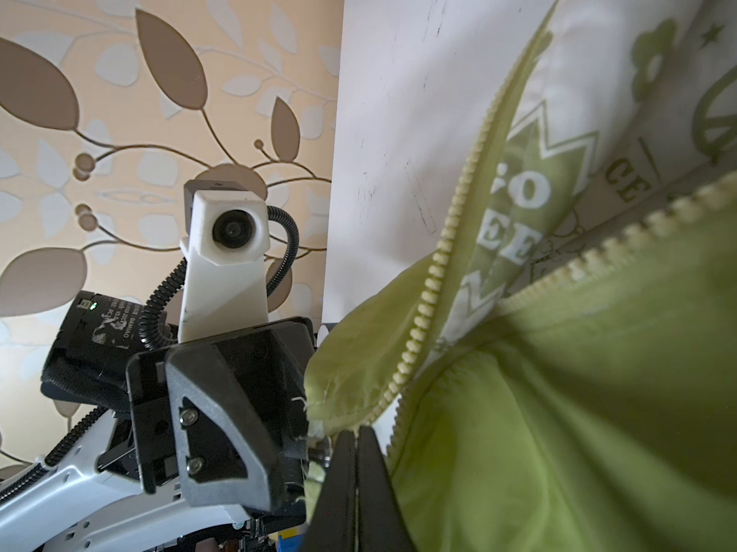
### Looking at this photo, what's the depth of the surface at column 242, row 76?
21.7 in.

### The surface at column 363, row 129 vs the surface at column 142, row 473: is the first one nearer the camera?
No.

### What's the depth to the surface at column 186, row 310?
6.6 in.

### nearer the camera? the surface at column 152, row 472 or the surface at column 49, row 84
The surface at column 152, row 472.

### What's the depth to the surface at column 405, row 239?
13.0 in.

